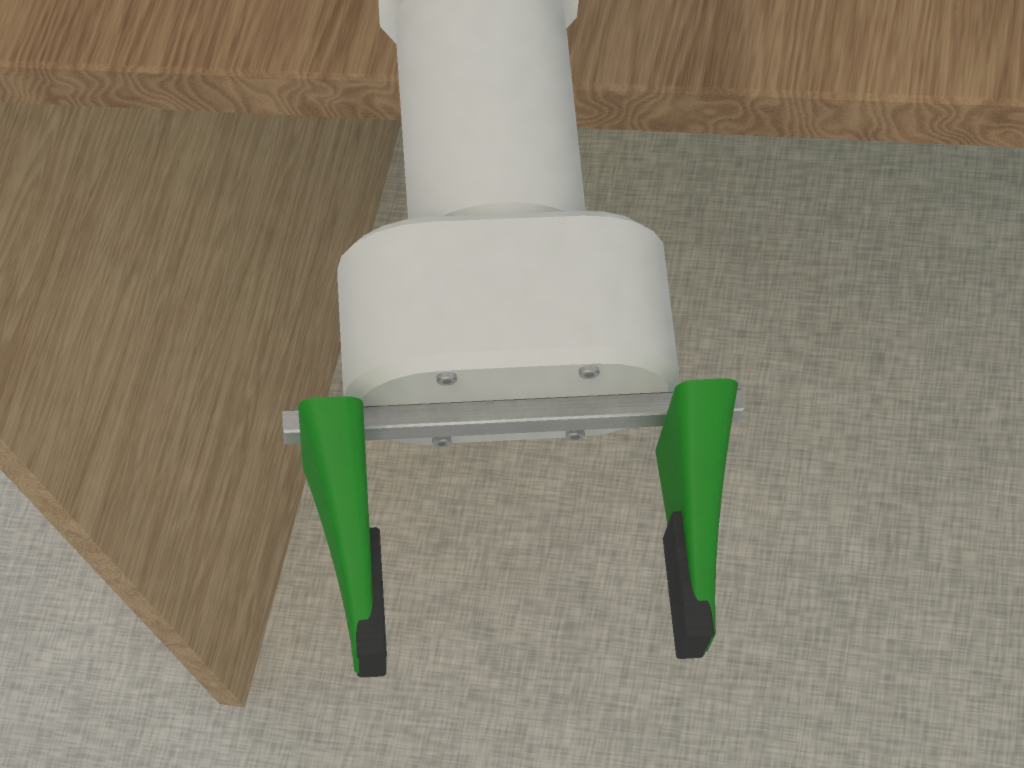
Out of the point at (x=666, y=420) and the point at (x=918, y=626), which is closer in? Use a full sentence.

Comparing the point at (x=666, y=420) and the point at (x=918, y=626), the smaller distance from the camera belongs to the point at (x=666, y=420).

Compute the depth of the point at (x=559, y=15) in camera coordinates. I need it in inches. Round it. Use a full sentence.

The camera is separated from the point at (x=559, y=15) by 22 inches.

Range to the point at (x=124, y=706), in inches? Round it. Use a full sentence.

The camera is separated from the point at (x=124, y=706) by 62 inches.

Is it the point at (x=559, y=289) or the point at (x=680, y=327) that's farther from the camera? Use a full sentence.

Of the pair the point at (x=559, y=289) and the point at (x=680, y=327), the one farther out is the point at (x=680, y=327).

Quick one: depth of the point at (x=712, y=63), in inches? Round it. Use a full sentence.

The point at (x=712, y=63) has a depth from the camera of 31 inches.

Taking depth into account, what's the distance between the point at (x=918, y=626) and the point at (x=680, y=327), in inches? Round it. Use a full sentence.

The direct distance between the point at (x=918, y=626) and the point at (x=680, y=327) works out to 12 inches.

